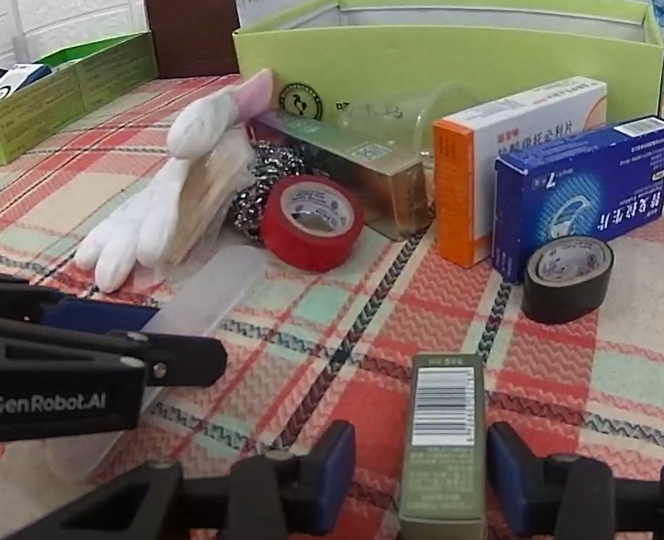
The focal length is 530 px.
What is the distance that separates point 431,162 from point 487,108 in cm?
4.3

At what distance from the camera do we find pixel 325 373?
19.9cm

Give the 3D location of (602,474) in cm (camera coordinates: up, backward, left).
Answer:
(-3.6, -8.0, -4.6)

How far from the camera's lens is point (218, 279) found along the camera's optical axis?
0.262 metres

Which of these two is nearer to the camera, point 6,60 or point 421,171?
point 421,171

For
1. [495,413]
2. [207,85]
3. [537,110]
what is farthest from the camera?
[207,85]

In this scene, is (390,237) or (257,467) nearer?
(257,467)

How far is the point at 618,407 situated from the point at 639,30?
1.093 ft

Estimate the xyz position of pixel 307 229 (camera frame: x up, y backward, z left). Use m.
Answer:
(0.018, -0.242, 0.011)

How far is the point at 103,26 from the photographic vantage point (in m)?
0.722

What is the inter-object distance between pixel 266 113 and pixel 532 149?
7.63 inches

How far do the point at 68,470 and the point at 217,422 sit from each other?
0.062 metres

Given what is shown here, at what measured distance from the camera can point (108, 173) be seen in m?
0.417

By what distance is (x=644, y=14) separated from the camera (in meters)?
0.335

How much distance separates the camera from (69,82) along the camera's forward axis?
22.34 inches

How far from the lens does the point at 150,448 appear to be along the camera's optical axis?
0.586 ft

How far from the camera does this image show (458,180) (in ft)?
0.710

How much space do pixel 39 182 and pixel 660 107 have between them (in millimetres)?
486

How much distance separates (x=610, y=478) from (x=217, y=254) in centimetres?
23.5

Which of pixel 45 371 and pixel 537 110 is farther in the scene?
pixel 537 110

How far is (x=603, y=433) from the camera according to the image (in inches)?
6.08

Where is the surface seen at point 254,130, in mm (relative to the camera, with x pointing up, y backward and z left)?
(91, -342, 52)

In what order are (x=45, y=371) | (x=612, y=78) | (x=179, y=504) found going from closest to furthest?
(x=179, y=504) → (x=45, y=371) → (x=612, y=78)
